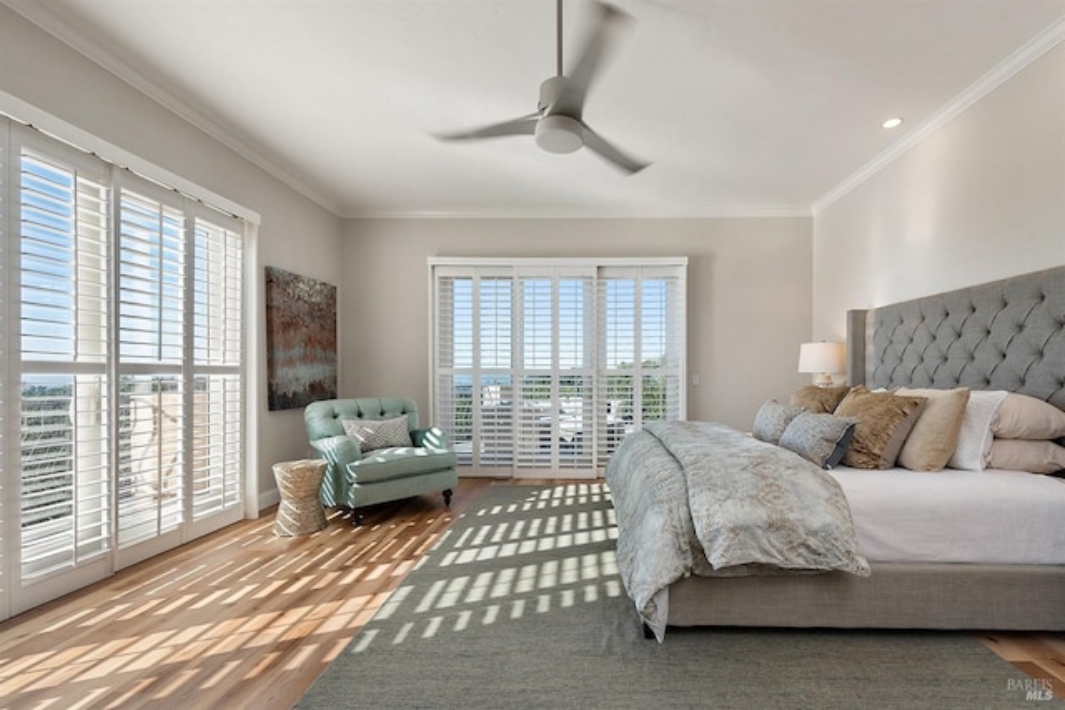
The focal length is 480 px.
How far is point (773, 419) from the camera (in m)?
3.021
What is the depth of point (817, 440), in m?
2.400
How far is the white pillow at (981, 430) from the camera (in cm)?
230.6
